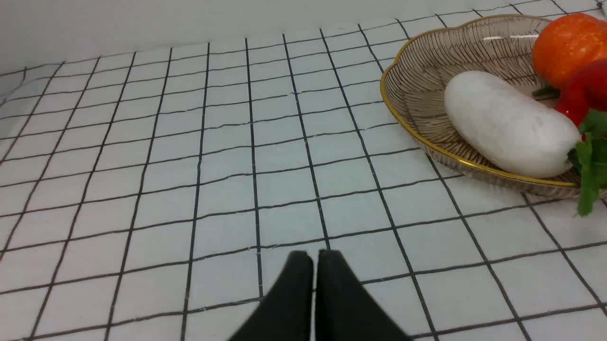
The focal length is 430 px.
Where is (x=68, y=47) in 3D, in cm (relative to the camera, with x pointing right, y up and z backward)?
(-28.2, 15.3, -51.3)

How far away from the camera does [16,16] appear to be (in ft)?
1.58

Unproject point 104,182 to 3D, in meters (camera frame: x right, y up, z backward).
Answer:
(-0.164, -0.005, -0.352)

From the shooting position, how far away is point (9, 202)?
0.34 meters

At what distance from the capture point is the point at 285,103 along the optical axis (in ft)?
1.35

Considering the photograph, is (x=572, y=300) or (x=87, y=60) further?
(x=87, y=60)

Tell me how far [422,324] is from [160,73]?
383mm

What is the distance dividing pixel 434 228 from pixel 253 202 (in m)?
0.13

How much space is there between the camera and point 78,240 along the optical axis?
307 mm

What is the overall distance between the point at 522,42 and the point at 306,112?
0.21 metres

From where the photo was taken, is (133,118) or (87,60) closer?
(133,118)

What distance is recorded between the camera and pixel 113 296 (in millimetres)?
270

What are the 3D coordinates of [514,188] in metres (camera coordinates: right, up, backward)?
(0.137, -0.008, -0.281)

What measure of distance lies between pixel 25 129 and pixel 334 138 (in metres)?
0.30

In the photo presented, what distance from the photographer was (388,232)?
0.29 metres

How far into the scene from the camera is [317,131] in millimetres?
374

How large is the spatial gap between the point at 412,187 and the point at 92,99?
1.119 ft

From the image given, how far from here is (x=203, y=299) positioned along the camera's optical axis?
0.26m

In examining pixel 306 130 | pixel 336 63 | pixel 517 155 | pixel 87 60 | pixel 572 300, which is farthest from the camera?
pixel 87 60

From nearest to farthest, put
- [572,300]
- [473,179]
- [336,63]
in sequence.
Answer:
1. [572,300]
2. [473,179]
3. [336,63]

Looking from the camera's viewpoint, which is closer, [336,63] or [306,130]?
[306,130]

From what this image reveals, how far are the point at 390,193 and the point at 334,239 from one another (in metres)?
0.06

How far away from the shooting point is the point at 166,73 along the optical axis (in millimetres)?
477
